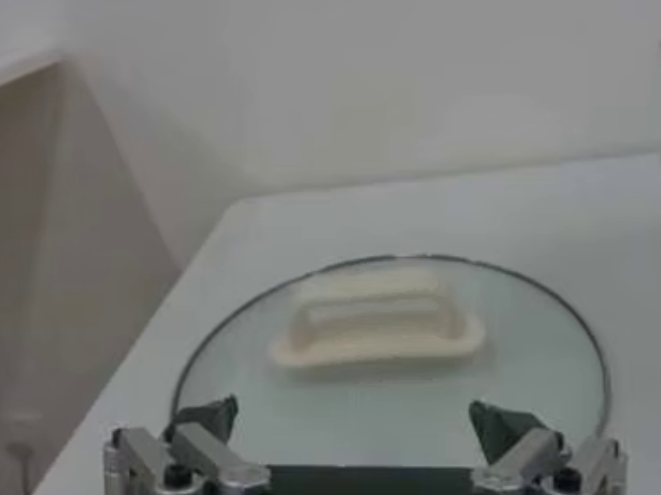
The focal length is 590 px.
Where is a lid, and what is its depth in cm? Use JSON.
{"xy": [356, 359], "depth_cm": 36.7}
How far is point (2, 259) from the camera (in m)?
0.827
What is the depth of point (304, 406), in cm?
38.0
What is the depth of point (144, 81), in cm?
67.7
